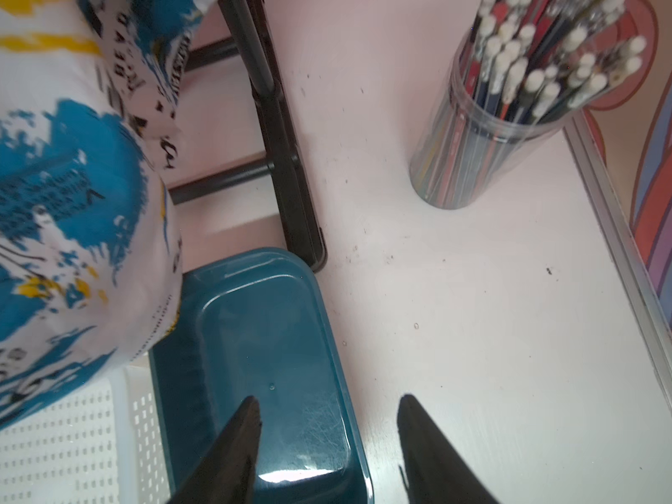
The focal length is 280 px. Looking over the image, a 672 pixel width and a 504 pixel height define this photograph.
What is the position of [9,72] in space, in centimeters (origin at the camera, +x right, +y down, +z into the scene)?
(-14.1, -7.3, 11.7)

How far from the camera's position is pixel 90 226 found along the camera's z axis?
0.481ft

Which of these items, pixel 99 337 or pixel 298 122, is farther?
pixel 298 122

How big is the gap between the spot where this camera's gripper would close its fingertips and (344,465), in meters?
0.238

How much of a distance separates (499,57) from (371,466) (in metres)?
0.327

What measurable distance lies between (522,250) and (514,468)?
0.663 ft

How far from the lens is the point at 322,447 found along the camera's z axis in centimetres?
28.5

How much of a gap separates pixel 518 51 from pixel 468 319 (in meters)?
0.230

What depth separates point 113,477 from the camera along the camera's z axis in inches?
11.67

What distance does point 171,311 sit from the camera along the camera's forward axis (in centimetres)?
22.7

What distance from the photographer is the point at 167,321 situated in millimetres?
225

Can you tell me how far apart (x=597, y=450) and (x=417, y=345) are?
188 millimetres

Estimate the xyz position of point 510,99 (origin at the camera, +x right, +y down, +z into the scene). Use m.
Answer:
(0.097, -0.079, 0.160)

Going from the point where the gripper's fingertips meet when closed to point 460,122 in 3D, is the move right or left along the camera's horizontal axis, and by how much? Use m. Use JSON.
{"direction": "right", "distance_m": 0.088}

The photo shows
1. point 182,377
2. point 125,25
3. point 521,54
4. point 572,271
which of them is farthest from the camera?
point 572,271

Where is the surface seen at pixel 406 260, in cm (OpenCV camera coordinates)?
(7.7, 0.8, 31.7)

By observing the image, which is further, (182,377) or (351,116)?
(351,116)

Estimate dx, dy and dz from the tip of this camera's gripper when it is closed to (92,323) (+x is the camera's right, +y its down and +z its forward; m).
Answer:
(-0.134, -0.013, 0.058)

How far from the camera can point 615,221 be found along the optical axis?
0.313 meters

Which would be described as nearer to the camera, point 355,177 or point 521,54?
point 521,54

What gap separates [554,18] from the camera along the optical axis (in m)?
0.158

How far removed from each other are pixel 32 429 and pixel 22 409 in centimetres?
29.0

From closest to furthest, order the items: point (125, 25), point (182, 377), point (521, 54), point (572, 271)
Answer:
point (521, 54) < point (125, 25) < point (182, 377) < point (572, 271)

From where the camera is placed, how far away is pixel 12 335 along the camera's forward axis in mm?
118

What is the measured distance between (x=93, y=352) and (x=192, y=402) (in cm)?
14.8

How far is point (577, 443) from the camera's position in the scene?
0.281 metres

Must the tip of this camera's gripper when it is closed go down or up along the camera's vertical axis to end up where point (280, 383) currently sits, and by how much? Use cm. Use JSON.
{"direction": "down", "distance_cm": 8.0}
